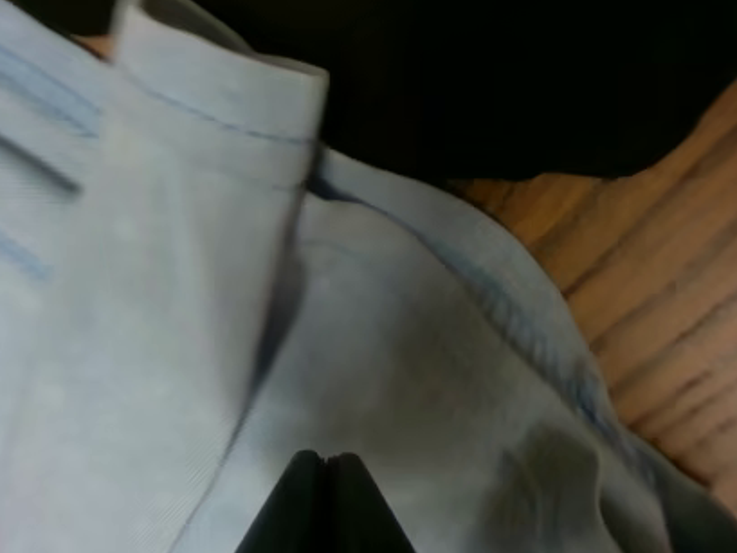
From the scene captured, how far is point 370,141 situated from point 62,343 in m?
0.08

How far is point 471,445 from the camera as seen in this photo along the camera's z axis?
0.11m

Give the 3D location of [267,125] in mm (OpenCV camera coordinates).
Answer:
(-17, -25, 94)

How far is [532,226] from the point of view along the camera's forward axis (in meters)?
0.10

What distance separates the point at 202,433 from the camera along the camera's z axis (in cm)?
12.2

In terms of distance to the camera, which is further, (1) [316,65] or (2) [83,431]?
(2) [83,431]

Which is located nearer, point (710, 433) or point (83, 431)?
point (710, 433)

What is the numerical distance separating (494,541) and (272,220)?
7.6 centimetres

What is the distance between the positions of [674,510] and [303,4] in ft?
0.36

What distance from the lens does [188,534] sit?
0.13 m

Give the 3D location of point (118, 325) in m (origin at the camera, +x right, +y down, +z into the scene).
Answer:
(-0.052, 0.010, 0.117)

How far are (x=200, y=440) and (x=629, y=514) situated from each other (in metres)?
0.09

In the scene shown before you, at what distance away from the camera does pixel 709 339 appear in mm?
101

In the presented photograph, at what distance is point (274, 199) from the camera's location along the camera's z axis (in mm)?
101

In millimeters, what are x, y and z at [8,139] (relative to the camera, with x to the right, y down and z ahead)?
(-72, -27, 110)

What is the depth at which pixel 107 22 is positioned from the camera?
0.10m

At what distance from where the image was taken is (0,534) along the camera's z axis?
148 millimetres

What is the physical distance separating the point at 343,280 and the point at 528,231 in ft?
0.11

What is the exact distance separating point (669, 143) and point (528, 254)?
0.03m

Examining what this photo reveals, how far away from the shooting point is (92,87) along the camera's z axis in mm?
104

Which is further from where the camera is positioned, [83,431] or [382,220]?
[83,431]
